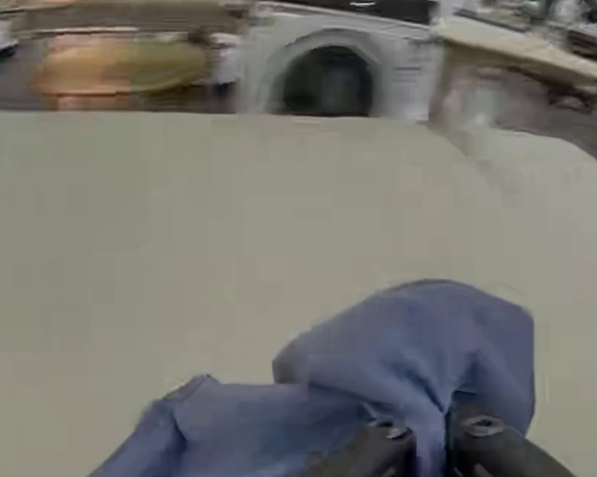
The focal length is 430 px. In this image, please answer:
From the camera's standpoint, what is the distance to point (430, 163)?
0.791 m

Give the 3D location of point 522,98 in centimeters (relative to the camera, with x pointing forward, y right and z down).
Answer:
(375.7, 220.9, -144.3)

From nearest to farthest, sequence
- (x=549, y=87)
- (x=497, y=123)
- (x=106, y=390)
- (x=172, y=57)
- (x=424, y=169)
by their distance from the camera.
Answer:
(x=106, y=390)
(x=424, y=169)
(x=172, y=57)
(x=497, y=123)
(x=549, y=87)

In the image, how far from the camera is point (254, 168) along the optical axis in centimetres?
71.2

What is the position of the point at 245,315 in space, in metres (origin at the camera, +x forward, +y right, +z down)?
(0.456, -0.059, 0.081)

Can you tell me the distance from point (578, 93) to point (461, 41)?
126.72 inches

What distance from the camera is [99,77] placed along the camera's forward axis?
1.396m

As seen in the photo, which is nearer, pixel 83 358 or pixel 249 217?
pixel 83 358

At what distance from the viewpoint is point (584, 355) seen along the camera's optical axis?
0.423m

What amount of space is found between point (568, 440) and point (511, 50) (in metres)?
1.336

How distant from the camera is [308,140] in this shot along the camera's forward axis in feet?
2.699

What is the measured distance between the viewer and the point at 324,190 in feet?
2.220

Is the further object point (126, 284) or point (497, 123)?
point (497, 123)

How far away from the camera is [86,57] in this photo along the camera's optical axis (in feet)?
5.214

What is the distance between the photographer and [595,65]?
157.1cm

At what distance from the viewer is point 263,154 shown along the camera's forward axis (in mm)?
758

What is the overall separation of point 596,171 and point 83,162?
1142 mm

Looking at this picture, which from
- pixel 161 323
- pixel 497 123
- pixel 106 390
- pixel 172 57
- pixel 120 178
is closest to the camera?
pixel 106 390

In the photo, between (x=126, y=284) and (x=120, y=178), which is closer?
(x=126, y=284)

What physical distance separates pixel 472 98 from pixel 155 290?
11.834 ft

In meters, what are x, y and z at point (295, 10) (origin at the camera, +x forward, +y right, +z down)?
(1.125, -0.040, -0.642)

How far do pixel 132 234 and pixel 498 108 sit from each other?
352.0 centimetres

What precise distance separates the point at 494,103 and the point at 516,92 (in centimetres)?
79.1
